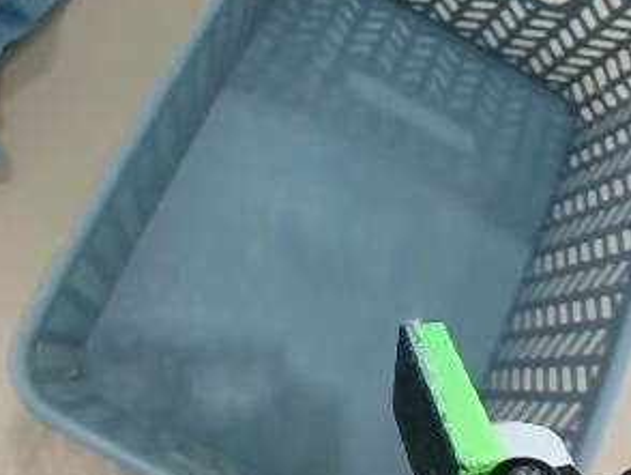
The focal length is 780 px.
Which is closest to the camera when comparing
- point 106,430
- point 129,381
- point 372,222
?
point 106,430

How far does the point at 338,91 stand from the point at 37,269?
7.58 inches

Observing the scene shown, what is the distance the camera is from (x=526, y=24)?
16.56 inches

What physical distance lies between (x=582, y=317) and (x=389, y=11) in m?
0.22

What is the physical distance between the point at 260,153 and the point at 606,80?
0.20 m

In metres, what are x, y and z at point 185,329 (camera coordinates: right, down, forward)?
(-0.067, 0.048, 0.396)

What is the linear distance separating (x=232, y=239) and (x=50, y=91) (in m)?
0.13

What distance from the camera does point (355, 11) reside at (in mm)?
448

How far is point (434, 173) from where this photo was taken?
1.438ft

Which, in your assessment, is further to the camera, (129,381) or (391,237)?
(391,237)

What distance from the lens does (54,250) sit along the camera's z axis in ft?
1.29

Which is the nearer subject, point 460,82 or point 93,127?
point 93,127

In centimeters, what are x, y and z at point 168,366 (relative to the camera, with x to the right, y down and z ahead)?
(-7.5, 6.6, 39.1)

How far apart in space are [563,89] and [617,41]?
65 mm

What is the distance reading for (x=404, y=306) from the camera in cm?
42.1

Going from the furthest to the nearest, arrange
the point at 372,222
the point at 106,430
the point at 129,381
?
1. the point at 372,222
2. the point at 129,381
3. the point at 106,430

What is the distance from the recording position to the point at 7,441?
1.218ft

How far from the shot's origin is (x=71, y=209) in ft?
1.31

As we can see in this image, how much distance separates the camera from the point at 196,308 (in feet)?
1.31

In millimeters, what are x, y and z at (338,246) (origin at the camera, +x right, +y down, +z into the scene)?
(12, 5, 420)

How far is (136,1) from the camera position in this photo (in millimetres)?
427

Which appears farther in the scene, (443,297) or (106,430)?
(443,297)

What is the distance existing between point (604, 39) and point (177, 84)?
240mm
